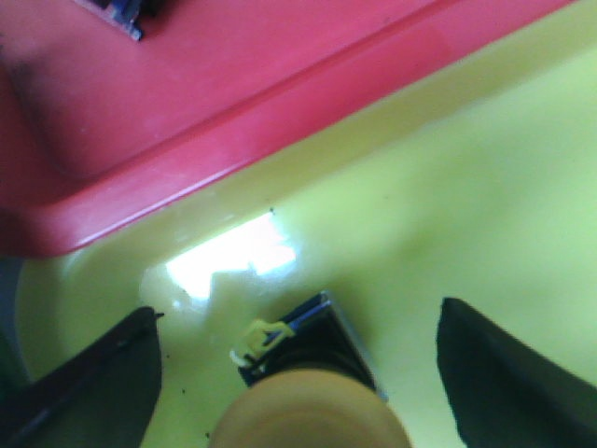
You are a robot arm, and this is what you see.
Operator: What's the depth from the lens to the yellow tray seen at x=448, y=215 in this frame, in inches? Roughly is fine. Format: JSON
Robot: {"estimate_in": 6}
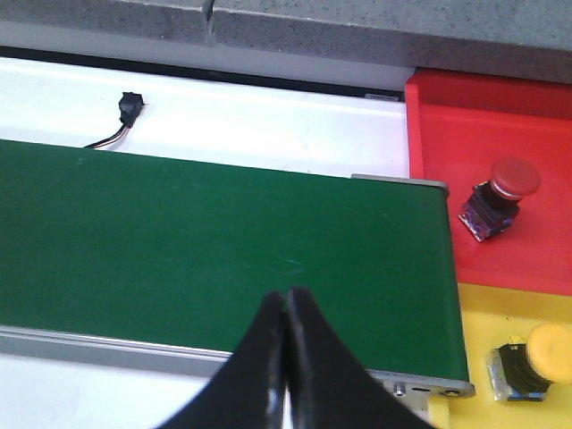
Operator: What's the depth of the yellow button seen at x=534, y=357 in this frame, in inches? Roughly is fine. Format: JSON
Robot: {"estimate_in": 11}
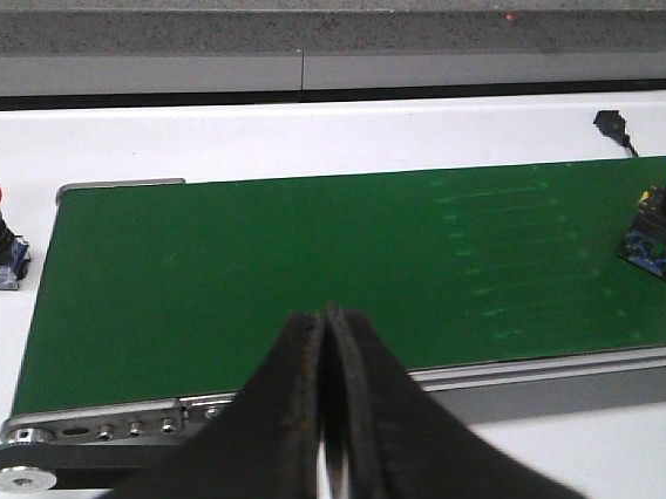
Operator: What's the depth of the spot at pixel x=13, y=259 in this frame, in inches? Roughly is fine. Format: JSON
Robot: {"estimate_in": 15}
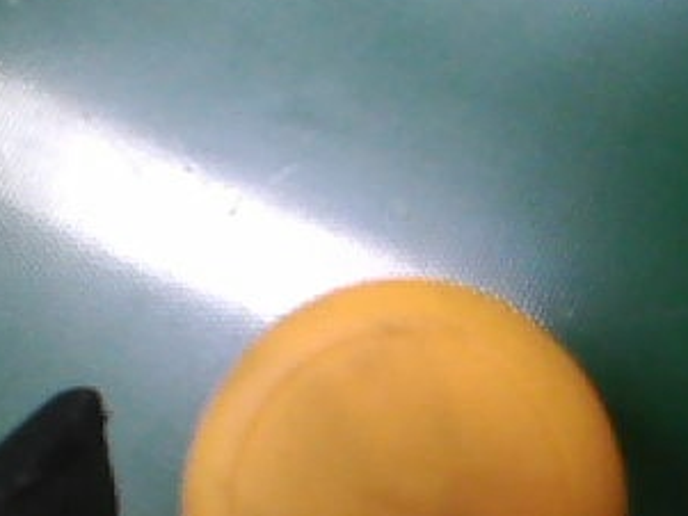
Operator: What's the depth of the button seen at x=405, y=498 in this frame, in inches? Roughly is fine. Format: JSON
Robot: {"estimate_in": 4}
